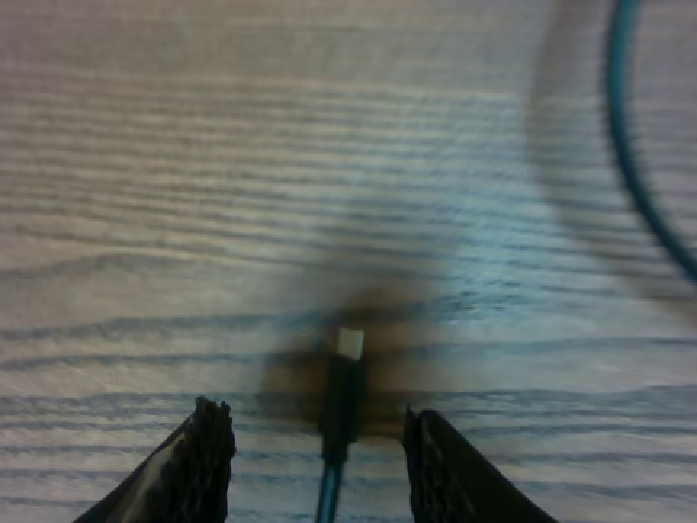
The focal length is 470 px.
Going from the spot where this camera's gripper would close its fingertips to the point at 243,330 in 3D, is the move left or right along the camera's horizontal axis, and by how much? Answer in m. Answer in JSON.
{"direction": "left", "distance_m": 0.025}

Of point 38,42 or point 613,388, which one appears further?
point 38,42

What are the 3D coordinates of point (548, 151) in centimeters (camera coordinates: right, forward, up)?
(5.3, 12.7, 2.9)

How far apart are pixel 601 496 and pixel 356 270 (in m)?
0.08

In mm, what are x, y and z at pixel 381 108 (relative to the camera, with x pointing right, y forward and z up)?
(9, 133, 43)

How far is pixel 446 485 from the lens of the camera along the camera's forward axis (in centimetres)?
7.4

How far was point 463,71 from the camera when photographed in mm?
132

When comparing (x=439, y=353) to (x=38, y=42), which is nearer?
(x=439, y=353)

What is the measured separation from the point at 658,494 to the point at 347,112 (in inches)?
4.92

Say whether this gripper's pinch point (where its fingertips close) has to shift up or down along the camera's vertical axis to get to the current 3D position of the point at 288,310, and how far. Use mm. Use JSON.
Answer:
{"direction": "up", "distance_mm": 21}

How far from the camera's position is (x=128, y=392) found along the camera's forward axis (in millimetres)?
130

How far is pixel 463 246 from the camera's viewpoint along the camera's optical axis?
12.6 centimetres

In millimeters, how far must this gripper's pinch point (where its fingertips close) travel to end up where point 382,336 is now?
36

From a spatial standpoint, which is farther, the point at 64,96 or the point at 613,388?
the point at 64,96

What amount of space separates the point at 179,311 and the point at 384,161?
7.1 centimetres

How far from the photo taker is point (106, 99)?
0.14 meters

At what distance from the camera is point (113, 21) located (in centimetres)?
14.4

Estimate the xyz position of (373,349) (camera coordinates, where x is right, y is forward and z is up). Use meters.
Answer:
(0.007, 0.125, -0.023)

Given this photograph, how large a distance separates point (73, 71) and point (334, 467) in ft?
0.47

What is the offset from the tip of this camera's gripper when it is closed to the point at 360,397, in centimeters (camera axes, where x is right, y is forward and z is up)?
(0.7, 3.0, -0.1)

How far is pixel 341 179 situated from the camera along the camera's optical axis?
13.2cm

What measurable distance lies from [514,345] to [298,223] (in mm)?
66

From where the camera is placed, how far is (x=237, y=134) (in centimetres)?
13.6

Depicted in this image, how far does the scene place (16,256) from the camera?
0.453ft

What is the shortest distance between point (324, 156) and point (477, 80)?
0.154 feet
